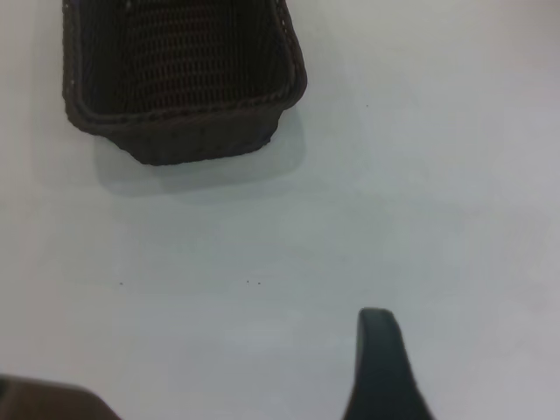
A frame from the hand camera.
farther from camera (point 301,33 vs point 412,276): Point 301,33
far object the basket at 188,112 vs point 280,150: Point 280,150
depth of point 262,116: 18 in
